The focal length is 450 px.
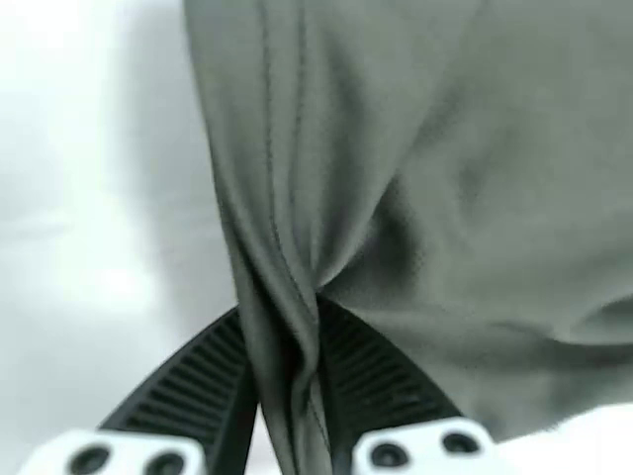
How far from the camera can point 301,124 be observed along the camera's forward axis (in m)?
0.106

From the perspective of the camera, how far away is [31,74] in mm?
101

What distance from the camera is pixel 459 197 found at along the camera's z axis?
0.391ft

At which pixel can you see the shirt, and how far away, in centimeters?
(414,197), 11.5 centimeters

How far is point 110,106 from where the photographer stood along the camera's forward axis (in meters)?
0.106

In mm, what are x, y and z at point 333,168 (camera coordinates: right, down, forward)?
(4, -17, 110)

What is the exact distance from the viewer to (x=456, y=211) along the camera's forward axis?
0.120 metres

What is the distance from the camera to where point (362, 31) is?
97mm

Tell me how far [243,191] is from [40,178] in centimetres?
5.3

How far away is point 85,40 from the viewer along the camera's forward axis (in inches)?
3.86

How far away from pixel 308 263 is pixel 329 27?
58 millimetres

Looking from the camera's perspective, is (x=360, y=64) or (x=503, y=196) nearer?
(x=360, y=64)

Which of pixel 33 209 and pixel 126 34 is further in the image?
pixel 33 209

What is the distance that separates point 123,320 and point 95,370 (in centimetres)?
2.5

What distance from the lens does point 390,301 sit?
13.0cm

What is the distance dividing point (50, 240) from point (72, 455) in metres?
0.071

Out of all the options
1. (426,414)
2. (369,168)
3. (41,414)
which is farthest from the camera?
(41,414)

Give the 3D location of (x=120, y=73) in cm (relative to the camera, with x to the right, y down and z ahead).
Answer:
(-4.5, -3.7, 10.2)
